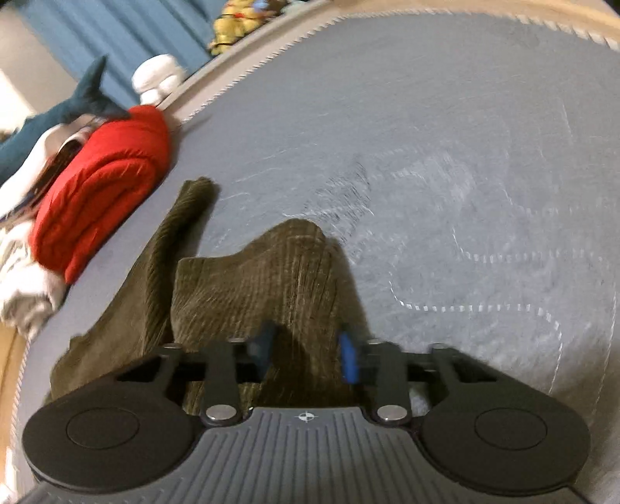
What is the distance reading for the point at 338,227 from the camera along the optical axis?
0.24 meters

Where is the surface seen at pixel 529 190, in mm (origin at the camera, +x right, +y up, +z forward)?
(151, 50, 155)

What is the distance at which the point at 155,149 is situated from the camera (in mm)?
654

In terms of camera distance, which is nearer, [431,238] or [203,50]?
[431,238]

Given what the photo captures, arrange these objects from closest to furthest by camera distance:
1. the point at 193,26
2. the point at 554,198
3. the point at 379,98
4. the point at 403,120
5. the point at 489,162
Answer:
the point at 554,198 < the point at 489,162 < the point at 403,120 < the point at 379,98 < the point at 193,26

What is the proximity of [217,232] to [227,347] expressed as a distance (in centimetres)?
27.5

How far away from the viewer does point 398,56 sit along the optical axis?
39.1 centimetres

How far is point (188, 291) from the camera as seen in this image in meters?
0.20

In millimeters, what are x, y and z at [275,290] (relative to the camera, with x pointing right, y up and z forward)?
(-20, -16, 168)

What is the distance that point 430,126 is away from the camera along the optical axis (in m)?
0.25

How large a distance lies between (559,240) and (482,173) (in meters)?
0.08

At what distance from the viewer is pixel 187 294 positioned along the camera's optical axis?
201 millimetres

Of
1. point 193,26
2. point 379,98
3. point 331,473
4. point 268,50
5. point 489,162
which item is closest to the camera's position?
point 331,473

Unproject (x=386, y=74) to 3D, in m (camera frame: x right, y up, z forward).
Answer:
(0.115, 0.285, 0.364)

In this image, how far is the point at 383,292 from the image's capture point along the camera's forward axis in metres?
0.18

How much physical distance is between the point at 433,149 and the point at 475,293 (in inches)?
5.71

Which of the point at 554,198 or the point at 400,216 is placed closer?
the point at 554,198

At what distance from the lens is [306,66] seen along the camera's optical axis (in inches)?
23.89

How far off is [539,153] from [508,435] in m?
0.22

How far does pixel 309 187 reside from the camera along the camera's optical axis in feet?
0.96

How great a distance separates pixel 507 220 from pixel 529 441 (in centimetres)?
15.7

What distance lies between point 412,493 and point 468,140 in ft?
0.84

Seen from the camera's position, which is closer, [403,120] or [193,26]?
[403,120]
